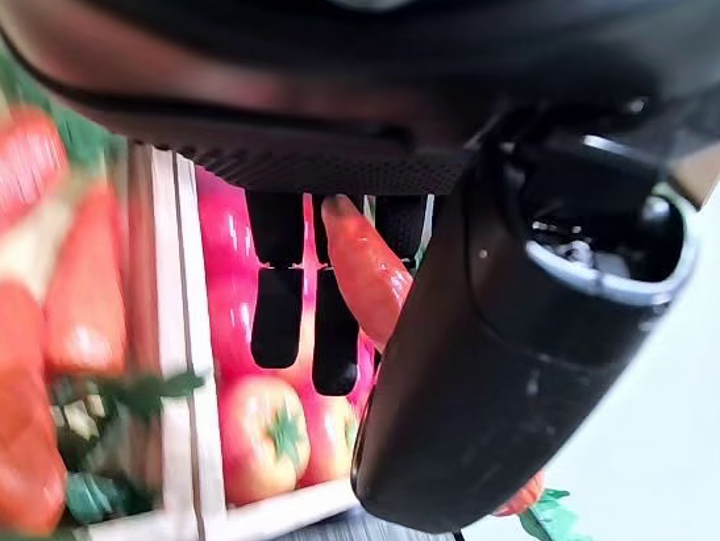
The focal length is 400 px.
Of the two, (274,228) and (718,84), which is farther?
(274,228)

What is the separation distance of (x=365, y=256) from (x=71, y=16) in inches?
3.65

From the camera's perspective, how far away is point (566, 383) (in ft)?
0.180

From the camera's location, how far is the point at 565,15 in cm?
4.3

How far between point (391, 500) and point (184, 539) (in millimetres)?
149

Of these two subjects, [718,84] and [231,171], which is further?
[231,171]

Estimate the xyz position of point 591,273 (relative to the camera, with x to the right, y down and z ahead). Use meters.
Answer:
(0.029, 0.000, 0.048)

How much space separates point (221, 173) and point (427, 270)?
51 millimetres

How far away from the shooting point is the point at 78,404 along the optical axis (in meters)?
0.176

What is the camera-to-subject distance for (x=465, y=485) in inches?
2.90

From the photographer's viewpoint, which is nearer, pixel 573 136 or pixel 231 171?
pixel 573 136

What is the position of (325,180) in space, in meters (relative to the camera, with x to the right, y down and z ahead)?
(-0.008, -0.021, 0.095)

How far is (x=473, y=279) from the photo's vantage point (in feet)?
0.179

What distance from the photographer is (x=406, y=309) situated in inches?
2.67

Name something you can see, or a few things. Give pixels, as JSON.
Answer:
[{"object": "carrot", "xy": [360, 262]}]

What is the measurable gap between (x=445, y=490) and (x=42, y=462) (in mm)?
159

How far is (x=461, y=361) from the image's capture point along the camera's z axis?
0.059 meters

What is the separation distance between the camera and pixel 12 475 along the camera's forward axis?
13.7cm
